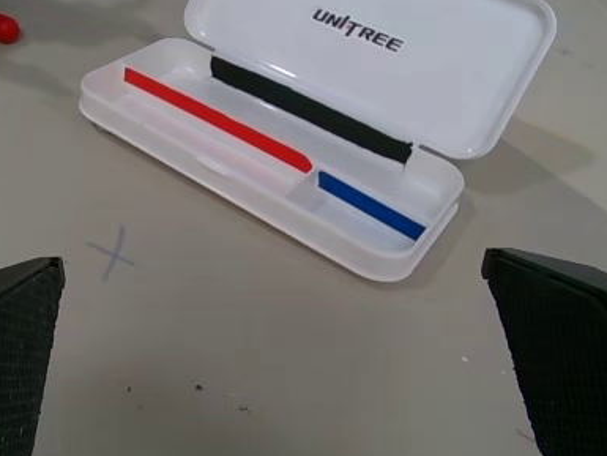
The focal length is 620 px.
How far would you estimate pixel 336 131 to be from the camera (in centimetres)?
33.9

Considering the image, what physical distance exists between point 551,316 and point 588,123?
386 millimetres

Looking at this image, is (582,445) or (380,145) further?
(380,145)

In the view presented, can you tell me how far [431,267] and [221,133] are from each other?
130 mm

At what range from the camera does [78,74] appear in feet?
1.251

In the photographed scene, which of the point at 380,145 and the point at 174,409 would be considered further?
the point at 380,145

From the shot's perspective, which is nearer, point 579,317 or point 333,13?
point 579,317

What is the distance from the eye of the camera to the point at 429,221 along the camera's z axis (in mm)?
305

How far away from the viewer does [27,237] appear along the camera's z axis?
27.9 centimetres

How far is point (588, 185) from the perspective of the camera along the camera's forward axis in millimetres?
380

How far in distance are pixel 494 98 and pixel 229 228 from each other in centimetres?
14.2

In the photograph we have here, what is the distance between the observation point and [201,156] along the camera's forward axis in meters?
0.315

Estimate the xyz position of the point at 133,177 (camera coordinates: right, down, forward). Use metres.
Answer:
(-0.091, -0.027, 0.322)

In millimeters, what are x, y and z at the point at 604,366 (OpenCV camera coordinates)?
(35, 16, 76)

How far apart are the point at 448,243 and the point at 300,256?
0.078m

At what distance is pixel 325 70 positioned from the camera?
33.6cm

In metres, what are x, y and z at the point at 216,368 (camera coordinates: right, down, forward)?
(-0.035, 0.056, 0.245)

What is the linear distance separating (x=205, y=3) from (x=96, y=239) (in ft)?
0.515

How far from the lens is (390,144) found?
32.8 cm

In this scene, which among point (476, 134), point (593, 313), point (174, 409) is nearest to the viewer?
point (593, 313)

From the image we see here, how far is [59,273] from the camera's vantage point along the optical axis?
99 mm

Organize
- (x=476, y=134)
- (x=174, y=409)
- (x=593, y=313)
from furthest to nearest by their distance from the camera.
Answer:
(x=476, y=134)
(x=174, y=409)
(x=593, y=313)

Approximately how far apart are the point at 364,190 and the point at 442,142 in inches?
1.75
